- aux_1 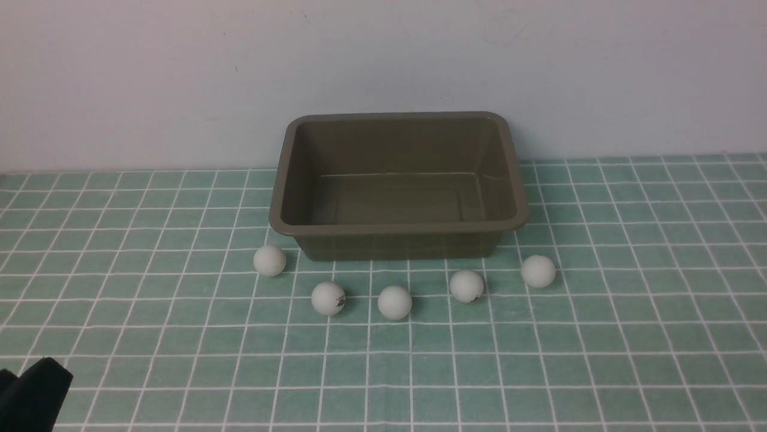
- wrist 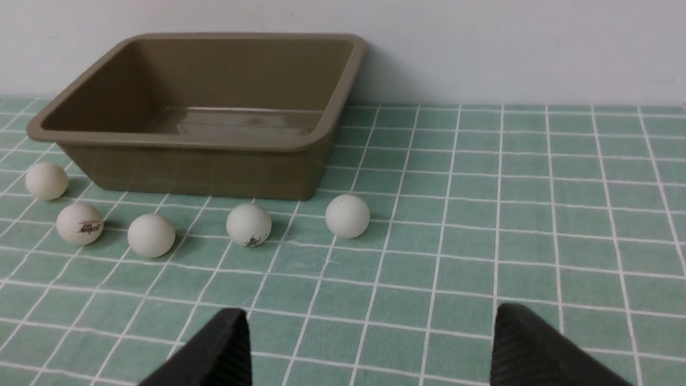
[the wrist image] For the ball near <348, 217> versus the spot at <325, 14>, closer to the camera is the ball near <348, 217>.
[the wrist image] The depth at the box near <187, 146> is 51.4cm.
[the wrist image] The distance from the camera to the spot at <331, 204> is 50.8cm.
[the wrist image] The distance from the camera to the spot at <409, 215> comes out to 53.9cm.
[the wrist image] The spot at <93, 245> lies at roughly 55.7cm from the camera.
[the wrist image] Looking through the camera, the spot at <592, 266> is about 46.4cm away.
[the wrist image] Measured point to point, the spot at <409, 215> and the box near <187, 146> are 21.2cm apart.
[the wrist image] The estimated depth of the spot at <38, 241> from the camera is 57.2cm.
